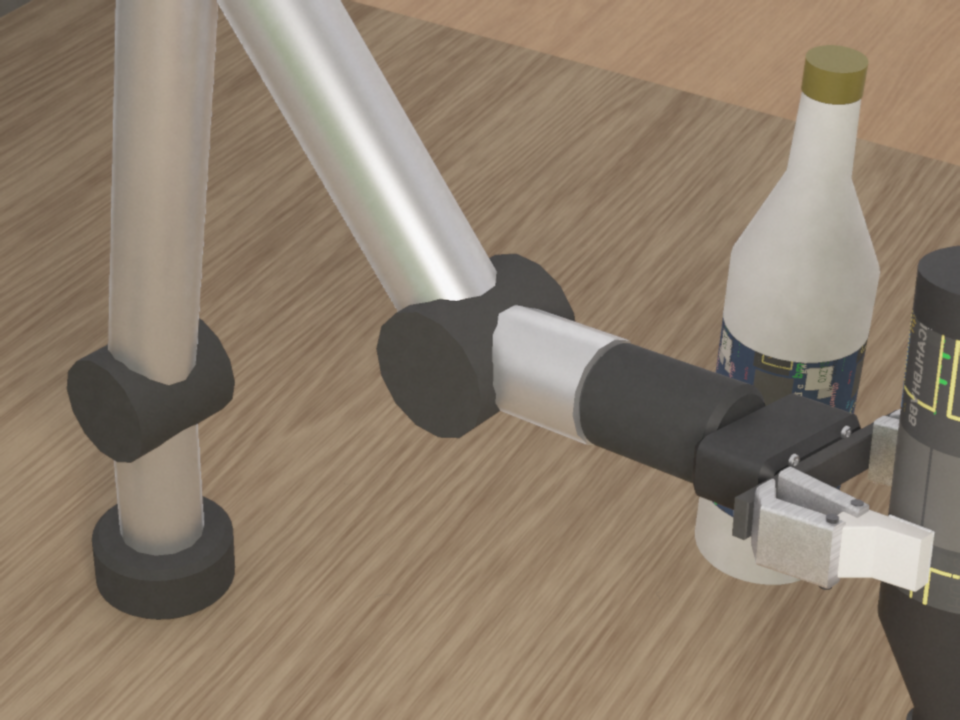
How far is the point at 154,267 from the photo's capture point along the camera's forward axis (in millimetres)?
892

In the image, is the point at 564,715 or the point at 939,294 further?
the point at 564,715

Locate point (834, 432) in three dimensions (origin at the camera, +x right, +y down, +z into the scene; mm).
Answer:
(130, 26, 698)

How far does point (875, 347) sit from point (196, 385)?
49.9 cm

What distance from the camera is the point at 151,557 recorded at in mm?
1003

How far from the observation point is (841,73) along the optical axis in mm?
903

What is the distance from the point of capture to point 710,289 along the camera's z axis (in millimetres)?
1302

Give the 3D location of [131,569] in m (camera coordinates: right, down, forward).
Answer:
(-0.182, 0.109, 0.996)

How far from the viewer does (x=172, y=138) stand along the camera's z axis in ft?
2.781

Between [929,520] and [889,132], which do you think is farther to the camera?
[889,132]

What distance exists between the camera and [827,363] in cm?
97.2

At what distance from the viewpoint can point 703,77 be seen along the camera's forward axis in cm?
309.3

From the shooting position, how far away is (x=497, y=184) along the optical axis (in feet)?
4.626

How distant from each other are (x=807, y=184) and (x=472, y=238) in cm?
22.8

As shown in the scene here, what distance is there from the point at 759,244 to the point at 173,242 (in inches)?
11.49

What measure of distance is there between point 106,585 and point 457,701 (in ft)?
0.649

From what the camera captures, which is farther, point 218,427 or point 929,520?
point 218,427

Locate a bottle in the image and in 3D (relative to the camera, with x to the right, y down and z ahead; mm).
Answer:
(800, 281), at (159, -39, 948)
